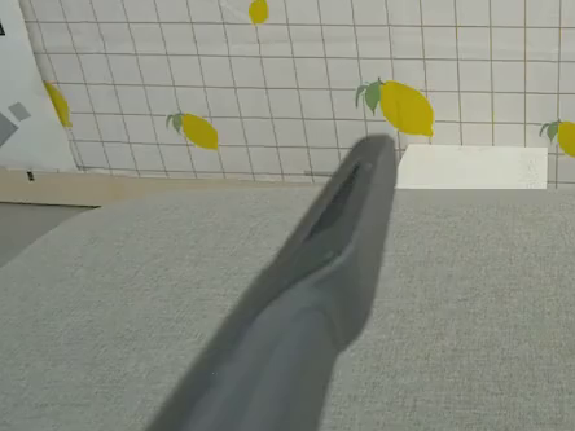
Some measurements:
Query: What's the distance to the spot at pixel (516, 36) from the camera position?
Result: Roughly 83.3 centimeters.
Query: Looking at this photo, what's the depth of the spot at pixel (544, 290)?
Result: Its depth is about 33.1 centimeters.
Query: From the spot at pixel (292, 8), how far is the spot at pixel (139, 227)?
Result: It comes to 54.2 centimeters.
